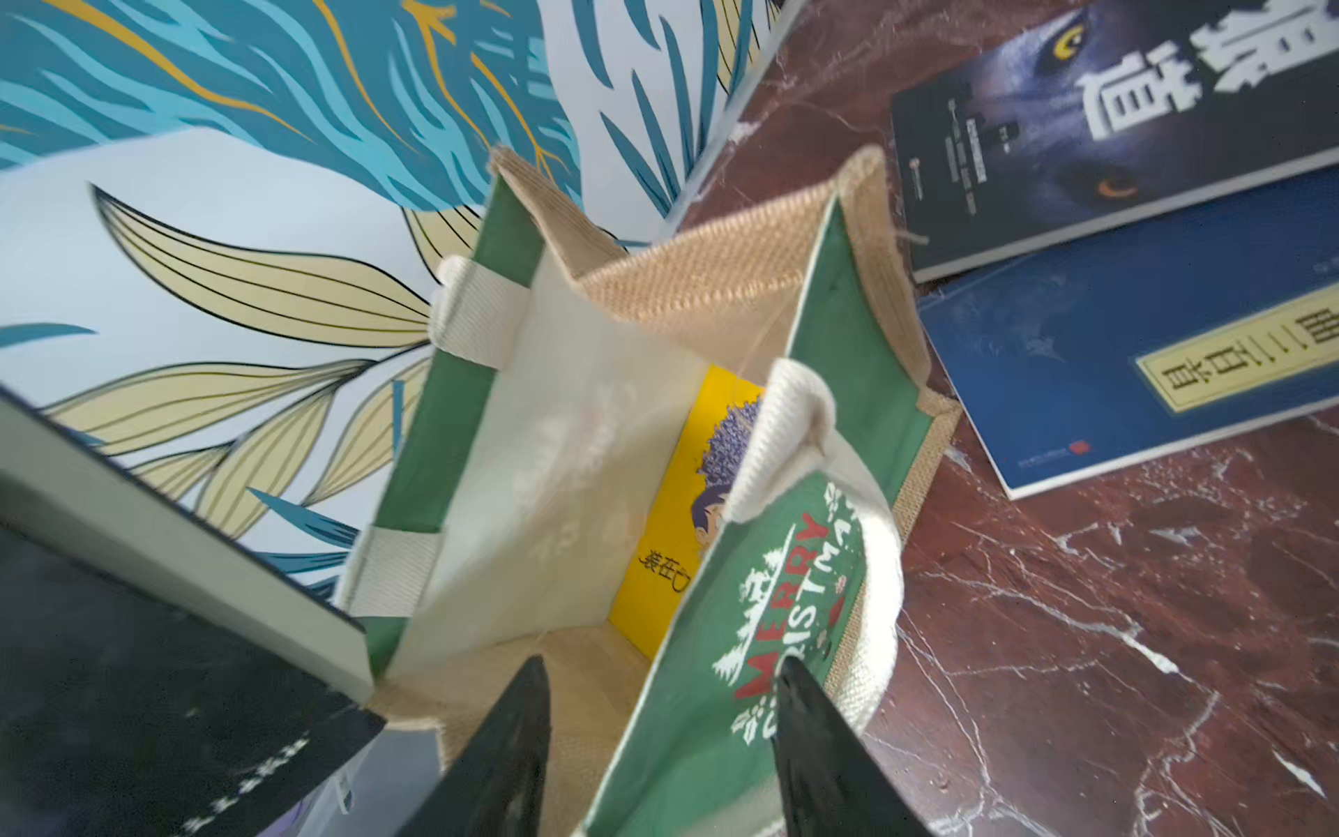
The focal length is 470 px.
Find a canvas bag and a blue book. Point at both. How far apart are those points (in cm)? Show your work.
Canvas bag: at (457, 533), depth ≈ 23.3 cm
Blue book: at (1141, 341), depth ≈ 24.5 cm
Difference in the image plane ≈ 36.3 cm
Depth difference = 24.5 - 23.3 = 1.2 cm
Distance = √(difference in the image plane² + depth difference²) = √(36.3² + 1.2²) = 36.3 cm
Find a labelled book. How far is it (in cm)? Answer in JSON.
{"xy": [1141, 109], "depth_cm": 26.1}
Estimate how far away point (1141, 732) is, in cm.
22.4
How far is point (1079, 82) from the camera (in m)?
0.283
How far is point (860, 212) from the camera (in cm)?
12.4
